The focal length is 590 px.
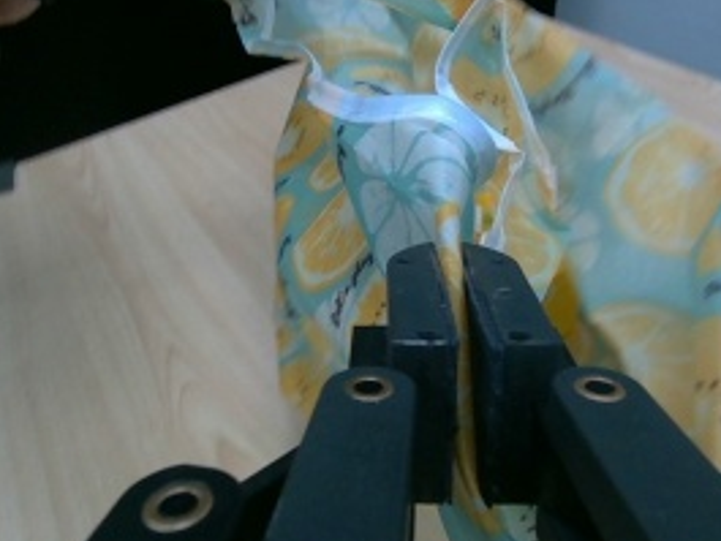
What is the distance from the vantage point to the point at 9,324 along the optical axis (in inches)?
14.62

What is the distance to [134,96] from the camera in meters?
1.074

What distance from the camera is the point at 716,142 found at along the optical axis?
16.06 inches

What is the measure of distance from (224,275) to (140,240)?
0.263ft

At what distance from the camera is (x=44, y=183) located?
489 millimetres

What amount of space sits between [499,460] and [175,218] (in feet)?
1.260

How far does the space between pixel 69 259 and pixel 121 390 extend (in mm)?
133

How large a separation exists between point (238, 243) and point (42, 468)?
0.170m

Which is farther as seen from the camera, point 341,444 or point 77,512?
point 77,512

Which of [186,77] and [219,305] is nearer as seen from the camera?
[219,305]

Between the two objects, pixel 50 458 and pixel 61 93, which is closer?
pixel 50 458

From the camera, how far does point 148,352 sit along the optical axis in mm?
339

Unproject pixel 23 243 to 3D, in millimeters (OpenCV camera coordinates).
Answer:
(-239, -20, 432)

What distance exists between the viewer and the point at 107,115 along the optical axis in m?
1.077

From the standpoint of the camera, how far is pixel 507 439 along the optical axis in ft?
0.265

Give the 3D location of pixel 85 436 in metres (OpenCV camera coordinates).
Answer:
(-0.136, 0.082, 0.304)

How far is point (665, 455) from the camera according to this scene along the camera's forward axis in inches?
2.30
